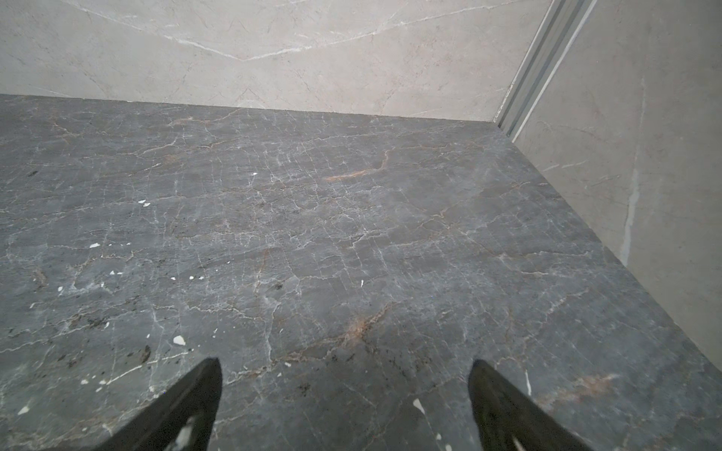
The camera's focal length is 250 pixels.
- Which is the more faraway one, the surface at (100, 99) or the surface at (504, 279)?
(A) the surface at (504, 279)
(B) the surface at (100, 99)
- (B)
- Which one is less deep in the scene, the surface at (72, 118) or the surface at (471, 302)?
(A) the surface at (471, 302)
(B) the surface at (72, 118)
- (A)
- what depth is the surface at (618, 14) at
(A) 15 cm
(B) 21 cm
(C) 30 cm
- (C)
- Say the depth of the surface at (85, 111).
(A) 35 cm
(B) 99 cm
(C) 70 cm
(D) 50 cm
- (A)
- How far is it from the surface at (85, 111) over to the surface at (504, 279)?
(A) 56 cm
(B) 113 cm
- (A)
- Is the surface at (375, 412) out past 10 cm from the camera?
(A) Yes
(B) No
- (A)
